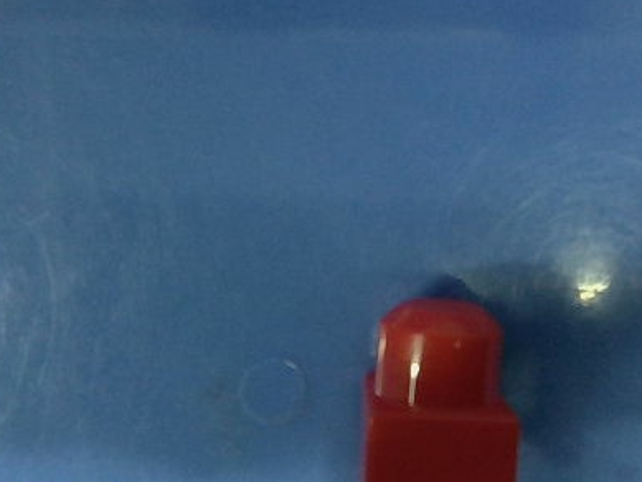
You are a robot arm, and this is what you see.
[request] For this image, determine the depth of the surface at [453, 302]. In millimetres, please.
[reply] 173 millimetres
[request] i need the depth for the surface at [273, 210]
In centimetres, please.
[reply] 17.8 centimetres
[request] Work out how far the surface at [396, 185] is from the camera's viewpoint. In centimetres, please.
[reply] 17.6 centimetres
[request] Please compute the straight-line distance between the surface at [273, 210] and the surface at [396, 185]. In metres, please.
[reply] 0.029 metres
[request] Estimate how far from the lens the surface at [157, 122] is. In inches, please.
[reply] 6.9 inches
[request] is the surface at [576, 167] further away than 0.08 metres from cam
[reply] Yep
